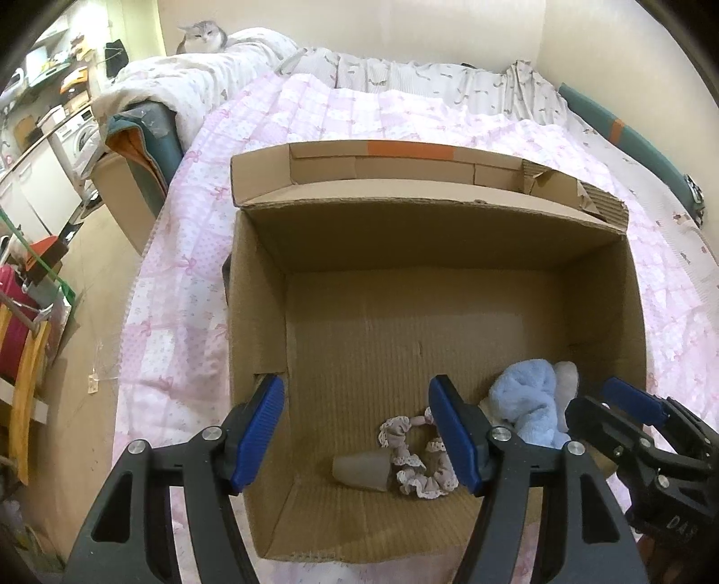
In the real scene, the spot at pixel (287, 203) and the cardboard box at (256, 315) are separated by 0.06 metres, point to point.
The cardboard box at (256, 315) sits 0.14 metres from the camera.
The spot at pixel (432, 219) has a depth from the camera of 0.14 metres.
